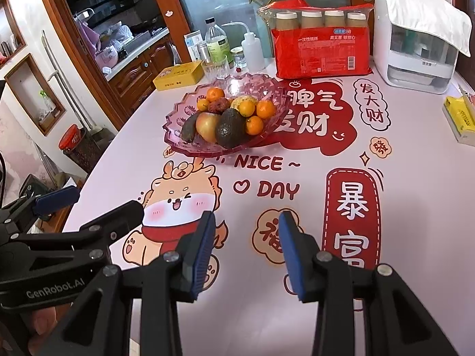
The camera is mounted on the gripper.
Test: the avocado @ (229,128) width greater than 3 cm? (Y/N) -> Y
How far away does the apple @ (207,127) sit from the point where this was shot? -> 40.9 cm
What's the camera's distance to the avocado @ (229,128)? -> 38.2 cm
